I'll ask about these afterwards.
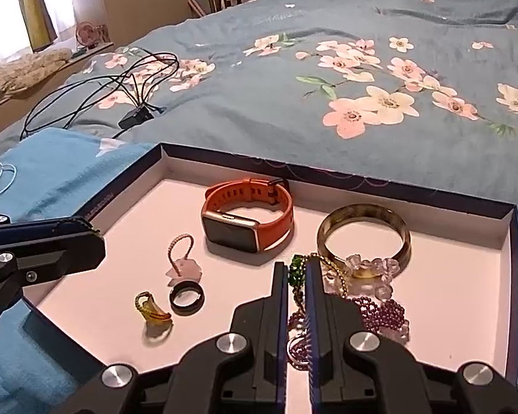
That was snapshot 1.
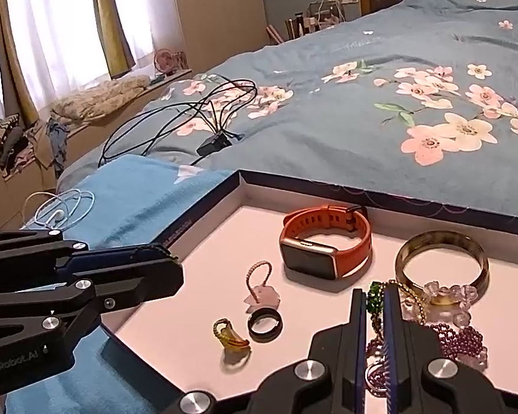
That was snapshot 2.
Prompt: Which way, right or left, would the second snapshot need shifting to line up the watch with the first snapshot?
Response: Left

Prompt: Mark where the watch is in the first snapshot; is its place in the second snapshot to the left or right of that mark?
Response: Right

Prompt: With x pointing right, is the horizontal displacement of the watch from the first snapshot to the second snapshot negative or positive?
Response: Positive

